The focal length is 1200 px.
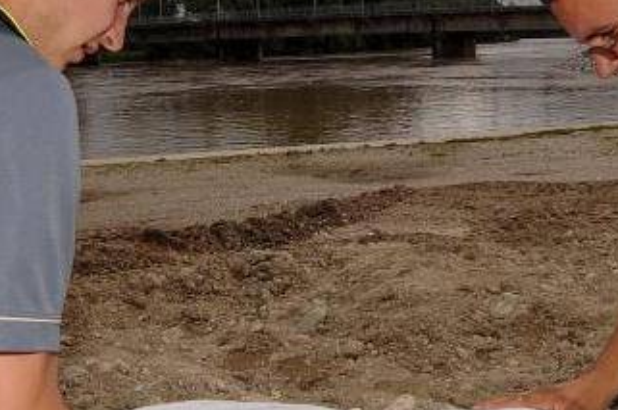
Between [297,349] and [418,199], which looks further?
[418,199]

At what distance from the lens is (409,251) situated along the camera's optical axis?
25.1 ft

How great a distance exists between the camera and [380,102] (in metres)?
32.3

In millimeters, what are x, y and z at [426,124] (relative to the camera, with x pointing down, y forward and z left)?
(-1701, 25091, -2473)

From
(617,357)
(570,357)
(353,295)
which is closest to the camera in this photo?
(617,357)

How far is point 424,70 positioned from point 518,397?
53.0 metres

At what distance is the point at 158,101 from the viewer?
38.3m

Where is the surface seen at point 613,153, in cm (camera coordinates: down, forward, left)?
(-59, 1354, -347)

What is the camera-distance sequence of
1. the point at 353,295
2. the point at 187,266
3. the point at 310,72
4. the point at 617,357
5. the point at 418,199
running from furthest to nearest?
the point at 310,72
the point at 418,199
the point at 187,266
the point at 353,295
the point at 617,357

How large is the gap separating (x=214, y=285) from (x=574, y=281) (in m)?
2.13

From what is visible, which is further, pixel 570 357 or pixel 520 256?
pixel 520 256

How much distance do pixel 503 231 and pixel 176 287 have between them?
2.52 metres

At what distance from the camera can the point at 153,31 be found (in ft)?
240

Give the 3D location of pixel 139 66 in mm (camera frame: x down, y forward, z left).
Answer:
(-8538, 74013, 10391)

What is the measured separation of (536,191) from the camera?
10.3 meters

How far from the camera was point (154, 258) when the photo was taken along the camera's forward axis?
8.28m

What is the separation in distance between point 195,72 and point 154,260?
54.2 m

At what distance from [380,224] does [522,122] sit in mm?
15891

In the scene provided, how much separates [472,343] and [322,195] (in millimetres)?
5501

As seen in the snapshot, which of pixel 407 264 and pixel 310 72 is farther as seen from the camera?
pixel 310 72

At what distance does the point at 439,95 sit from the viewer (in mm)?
35983

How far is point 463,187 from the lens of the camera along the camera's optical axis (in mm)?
10825

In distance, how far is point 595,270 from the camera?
6934 mm
